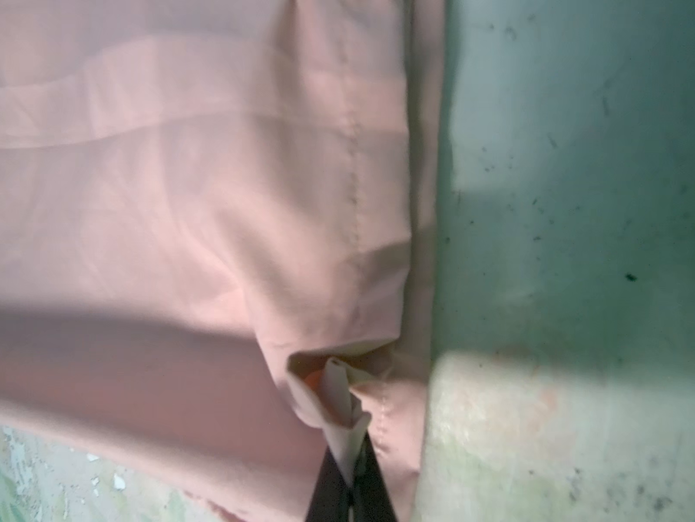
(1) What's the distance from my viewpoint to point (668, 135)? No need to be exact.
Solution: Roughly 8 centimetres.
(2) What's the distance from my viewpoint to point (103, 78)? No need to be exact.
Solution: Roughly 13 centimetres.
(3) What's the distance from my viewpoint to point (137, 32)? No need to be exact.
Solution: Roughly 12 centimetres.
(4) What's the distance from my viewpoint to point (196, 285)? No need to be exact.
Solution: Roughly 13 centimetres.
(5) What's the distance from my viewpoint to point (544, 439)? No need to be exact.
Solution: Roughly 10 centimetres.
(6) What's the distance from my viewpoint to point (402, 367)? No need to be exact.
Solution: Roughly 12 centimetres.
